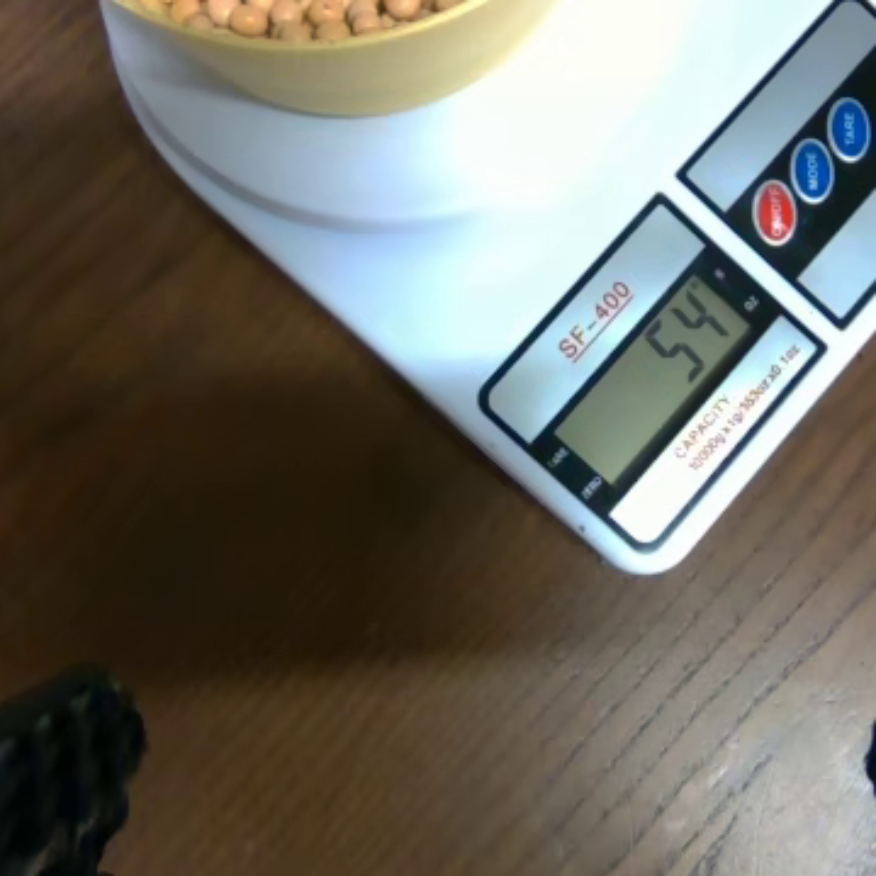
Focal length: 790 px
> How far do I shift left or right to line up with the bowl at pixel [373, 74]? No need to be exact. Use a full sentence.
I need to move sideways to line up with the bowl, and the move is 26 millimetres to the left.
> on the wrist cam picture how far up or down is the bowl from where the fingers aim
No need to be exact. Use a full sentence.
In gripper coordinates, the vertical delta from the gripper's pointing axis to the bowl is 68 millimetres up.
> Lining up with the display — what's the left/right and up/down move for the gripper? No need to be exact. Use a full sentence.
To line the gripper up with the display, it should move 43 millimetres to the right and 12 millimetres up.
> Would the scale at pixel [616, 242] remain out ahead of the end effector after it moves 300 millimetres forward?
nope
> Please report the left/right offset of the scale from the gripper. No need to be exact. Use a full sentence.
The arm's lateral step to align the jaws with the scale is 25 millimetres to the right.
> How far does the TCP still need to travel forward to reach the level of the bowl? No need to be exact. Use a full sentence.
Ignoring sideways offset, the bowl is ahead of the fingertips along the gripper's axis by 93 millimetres.
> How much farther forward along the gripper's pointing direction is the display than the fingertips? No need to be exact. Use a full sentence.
For the fingertips to be even with the display, the arm must advance 109 millimetres.
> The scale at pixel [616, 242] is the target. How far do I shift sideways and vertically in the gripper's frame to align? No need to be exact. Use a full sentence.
Move the gripper 25 millimetres to the right and 31 millimetres up.
